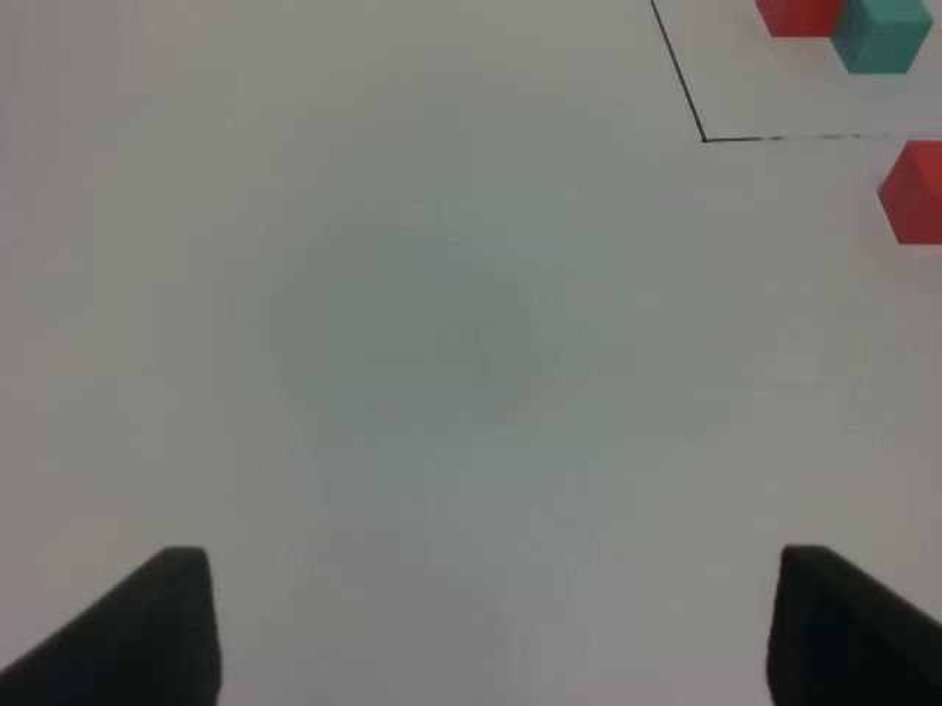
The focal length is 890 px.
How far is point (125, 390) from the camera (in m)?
0.382
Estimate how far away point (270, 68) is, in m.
0.509
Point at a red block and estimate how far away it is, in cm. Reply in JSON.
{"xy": [910, 191], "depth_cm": 44.0}
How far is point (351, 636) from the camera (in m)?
0.324
